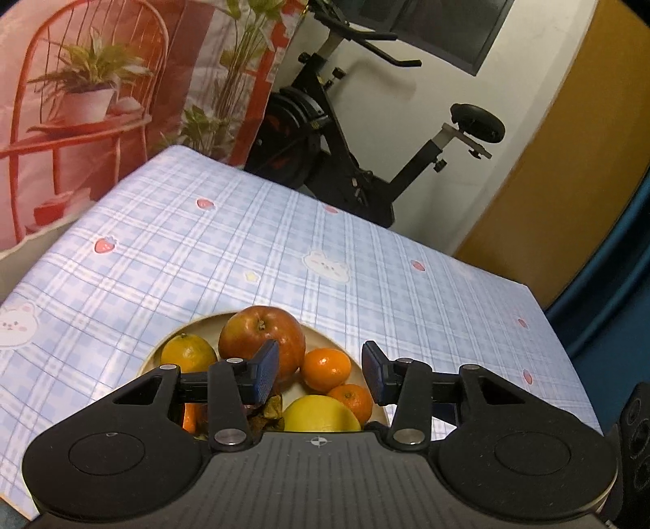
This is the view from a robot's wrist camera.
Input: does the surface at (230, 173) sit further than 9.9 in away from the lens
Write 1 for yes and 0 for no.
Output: 1
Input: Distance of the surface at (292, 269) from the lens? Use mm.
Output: 362 mm
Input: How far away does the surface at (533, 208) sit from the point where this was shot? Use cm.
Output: 64.9 cm
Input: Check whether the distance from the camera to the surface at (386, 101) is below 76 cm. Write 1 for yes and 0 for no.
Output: 0
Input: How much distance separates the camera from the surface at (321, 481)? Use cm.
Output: 4.7 cm
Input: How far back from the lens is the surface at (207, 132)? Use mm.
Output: 922 mm
